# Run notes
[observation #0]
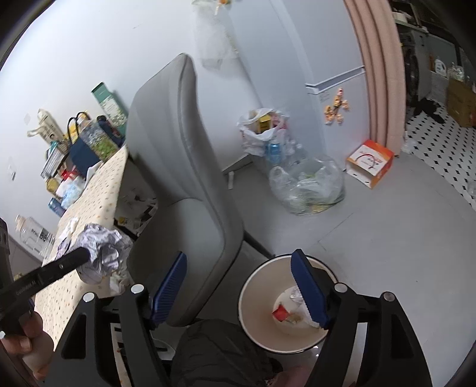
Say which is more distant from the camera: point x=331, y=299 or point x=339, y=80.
Point x=339, y=80.
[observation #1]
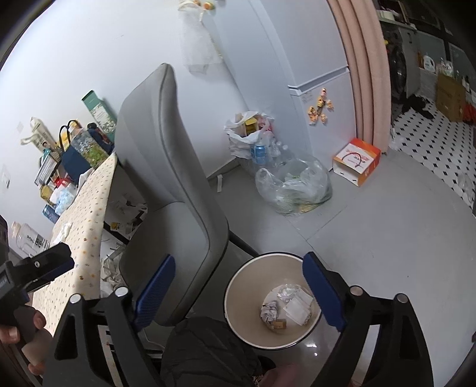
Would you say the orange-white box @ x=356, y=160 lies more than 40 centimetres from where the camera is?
yes
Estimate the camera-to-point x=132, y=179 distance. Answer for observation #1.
Approximately 65.4 centimetres.
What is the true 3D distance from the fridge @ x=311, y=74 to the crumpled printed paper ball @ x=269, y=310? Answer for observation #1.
92.2 centimetres
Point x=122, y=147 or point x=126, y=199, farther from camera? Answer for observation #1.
That's point x=126, y=199.
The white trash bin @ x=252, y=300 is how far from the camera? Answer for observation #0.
It's 44.1 centimetres away.
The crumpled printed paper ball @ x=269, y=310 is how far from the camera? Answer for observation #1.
It's 51.8 centimetres away.
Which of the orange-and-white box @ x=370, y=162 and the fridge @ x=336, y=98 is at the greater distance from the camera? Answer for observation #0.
The orange-and-white box is deeper.
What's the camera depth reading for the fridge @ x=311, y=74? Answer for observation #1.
Around 58.2 centimetres.
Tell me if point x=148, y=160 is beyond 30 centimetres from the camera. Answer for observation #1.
yes
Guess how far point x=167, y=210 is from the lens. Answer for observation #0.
Around 70.1 centimetres.
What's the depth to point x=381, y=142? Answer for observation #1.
Looks like 79.8 centimetres.
